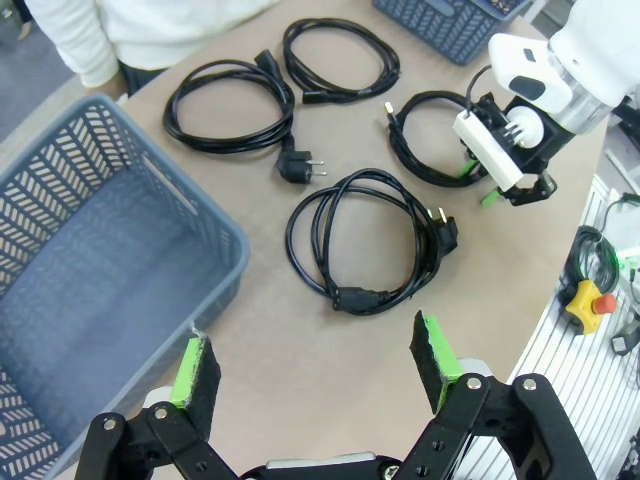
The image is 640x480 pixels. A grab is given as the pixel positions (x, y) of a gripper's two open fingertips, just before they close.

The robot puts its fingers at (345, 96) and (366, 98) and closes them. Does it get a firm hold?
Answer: No

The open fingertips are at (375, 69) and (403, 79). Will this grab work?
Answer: Yes

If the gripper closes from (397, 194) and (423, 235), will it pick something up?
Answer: No

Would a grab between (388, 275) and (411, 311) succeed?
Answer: Yes

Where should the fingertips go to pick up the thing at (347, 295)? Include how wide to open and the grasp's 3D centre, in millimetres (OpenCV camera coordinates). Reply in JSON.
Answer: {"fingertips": [[392, 226], [427, 203]], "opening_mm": 57, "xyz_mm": [103, -36, 415]}

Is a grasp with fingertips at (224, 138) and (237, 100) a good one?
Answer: No

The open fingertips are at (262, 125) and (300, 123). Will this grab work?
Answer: Yes

